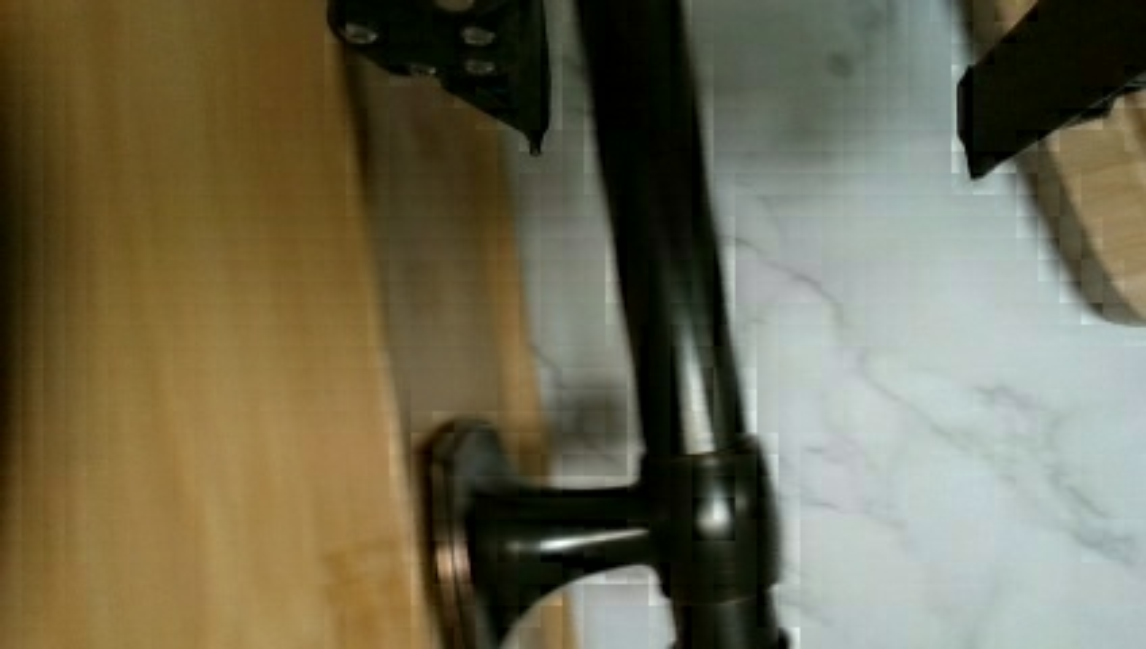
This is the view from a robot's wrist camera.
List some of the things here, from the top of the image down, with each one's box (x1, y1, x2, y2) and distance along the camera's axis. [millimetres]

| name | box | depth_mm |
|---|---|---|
| wooden board | [965, 0, 1146, 324] | 220 |
| wooden board | [0, 0, 432, 649] | 126 |

